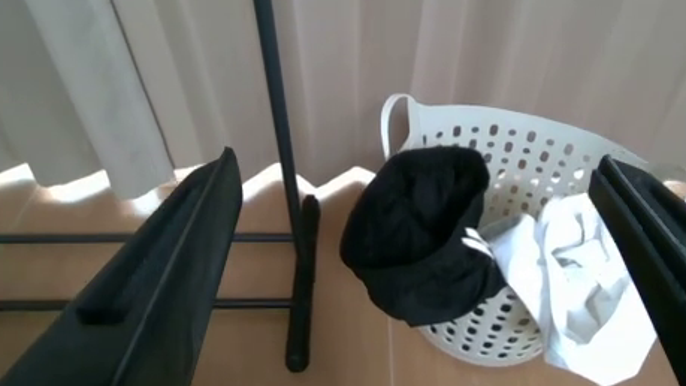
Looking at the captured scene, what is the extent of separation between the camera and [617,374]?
523mm

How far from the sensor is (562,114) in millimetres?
1027

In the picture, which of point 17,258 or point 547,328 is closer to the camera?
point 547,328

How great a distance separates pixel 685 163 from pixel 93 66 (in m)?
1.298

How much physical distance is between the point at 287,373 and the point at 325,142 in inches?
19.01

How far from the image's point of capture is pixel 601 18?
33.69 inches

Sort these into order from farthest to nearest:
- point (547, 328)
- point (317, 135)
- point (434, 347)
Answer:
point (317, 135) → point (434, 347) → point (547, 328)

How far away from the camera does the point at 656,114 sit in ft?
3.312

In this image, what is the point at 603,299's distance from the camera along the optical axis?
553 mm

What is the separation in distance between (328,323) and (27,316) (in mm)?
578

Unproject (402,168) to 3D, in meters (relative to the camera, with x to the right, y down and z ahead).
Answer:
(0.087, -0.035, 0.680)

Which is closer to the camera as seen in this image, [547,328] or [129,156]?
[547,328]

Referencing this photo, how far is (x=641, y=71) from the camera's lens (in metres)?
0.934

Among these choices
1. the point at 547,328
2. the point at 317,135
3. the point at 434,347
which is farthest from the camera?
the point at 317,135

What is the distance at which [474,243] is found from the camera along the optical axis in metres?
0.589

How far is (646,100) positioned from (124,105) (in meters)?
1.077

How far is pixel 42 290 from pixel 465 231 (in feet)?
2.871

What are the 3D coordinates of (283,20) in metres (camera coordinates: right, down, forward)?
(-0.103, -0.309, 0.880)

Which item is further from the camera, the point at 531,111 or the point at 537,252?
the point at 531,111

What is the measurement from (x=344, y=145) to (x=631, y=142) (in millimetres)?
670

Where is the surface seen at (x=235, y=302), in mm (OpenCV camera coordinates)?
(-205, 215, 968)

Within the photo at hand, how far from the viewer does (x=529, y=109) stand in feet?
3.337

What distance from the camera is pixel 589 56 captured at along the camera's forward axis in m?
0.914
